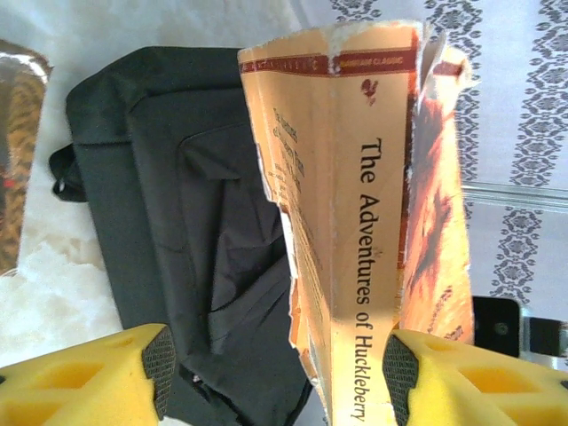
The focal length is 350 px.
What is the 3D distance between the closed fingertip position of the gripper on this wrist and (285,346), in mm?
326

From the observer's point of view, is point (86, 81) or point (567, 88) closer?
point (86, 81)

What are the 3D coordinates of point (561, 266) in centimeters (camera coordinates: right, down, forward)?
(57.4, 10.3, 70.0)

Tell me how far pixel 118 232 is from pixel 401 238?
0.772 feet

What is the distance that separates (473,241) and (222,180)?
28.35 inches

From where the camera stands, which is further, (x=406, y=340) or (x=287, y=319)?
(x=287, y=319)

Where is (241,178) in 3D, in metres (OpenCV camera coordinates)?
(-0.031, -0.031, 0.296)

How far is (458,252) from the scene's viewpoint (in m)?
0.163

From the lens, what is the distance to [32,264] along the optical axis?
274 mm

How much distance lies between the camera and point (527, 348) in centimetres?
21.9

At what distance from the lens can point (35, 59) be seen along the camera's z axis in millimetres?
234

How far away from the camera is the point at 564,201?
0.731m

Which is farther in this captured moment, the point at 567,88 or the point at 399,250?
the point at 567,88

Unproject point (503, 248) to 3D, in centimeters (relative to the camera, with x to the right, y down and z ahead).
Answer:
(49.7, 7.1, 76.3)

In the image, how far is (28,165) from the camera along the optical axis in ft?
0.819

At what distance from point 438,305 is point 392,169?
11.1 cm

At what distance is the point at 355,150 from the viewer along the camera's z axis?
0.071 meters

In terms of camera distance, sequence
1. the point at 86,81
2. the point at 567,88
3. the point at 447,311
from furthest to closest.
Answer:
the point at 567,88 > the point at 86,81 > the point at 447,311

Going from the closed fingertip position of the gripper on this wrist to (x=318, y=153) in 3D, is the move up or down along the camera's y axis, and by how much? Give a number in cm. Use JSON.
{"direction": "up", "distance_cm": 4.8}

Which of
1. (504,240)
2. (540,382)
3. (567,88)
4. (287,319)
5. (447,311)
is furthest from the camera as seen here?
(504,240)

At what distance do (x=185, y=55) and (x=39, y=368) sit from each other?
228 mm

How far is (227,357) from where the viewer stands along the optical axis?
30.8 cm

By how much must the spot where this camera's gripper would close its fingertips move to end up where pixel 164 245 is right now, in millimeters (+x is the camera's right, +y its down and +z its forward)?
(-80, -14, 149)

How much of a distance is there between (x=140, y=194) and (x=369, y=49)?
0.210m

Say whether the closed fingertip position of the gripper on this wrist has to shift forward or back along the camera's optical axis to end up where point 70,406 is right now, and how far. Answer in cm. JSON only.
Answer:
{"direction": "back", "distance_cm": 3.8}

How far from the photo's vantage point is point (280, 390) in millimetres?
400

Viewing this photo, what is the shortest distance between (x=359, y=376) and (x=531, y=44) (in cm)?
58.0
